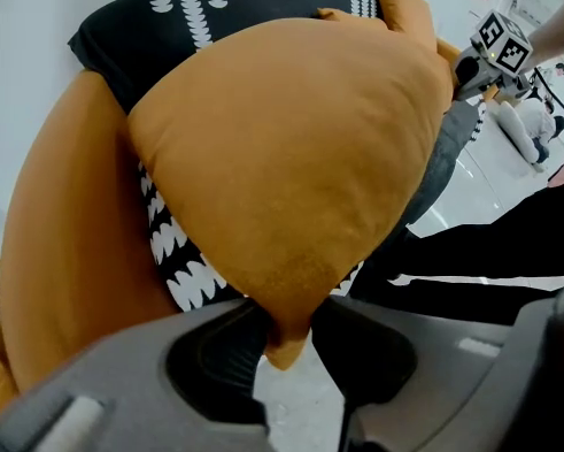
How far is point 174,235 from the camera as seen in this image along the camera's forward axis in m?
0.184

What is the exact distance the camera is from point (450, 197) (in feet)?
2.041

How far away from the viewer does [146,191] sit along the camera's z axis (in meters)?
0.237

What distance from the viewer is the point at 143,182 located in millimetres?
246

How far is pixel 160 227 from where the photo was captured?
193 millimetres

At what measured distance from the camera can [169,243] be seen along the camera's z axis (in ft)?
0.602

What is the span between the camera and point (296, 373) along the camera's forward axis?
1.513ft

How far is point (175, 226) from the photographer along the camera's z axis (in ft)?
0.610

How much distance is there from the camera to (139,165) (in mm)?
262
